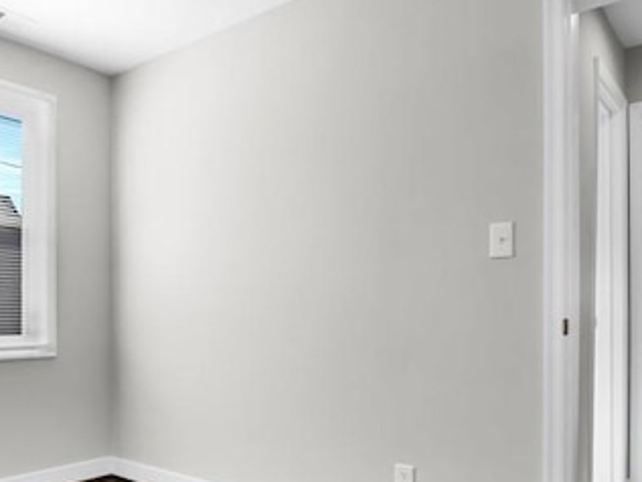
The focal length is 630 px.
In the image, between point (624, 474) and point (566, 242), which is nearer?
point (566, 242)

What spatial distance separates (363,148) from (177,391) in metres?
1.68

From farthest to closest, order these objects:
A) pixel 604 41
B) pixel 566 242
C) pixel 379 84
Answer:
1. pixel 604 41
2. pixel 379 84
3. pixel 566 242

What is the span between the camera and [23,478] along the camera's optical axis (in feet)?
10.4

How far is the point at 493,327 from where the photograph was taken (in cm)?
247

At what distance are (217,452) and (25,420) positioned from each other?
3.59 ft

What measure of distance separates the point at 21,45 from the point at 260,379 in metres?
2.26

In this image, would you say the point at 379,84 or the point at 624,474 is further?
the point at 624,474

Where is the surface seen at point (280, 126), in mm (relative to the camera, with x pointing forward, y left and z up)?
(3146, 212, 542)

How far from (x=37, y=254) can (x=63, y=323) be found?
0.43 meters

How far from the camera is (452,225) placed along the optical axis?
261 centimetres

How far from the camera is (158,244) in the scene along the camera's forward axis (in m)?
3.62

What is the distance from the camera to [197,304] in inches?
134

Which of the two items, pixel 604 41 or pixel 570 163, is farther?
pixel 604 41

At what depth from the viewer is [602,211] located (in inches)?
147

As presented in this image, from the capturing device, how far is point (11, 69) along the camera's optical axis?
3384 mm

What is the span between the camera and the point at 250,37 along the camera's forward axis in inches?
130

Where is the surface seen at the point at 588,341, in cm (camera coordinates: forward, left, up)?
(300, -117, -46)

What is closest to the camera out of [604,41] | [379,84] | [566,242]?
[566,242]

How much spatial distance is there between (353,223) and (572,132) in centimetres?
90

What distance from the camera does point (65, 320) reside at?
139 inches

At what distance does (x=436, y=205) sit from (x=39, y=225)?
2218 millimetres

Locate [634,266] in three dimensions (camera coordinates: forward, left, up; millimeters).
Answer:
(3747, -1668, -161)
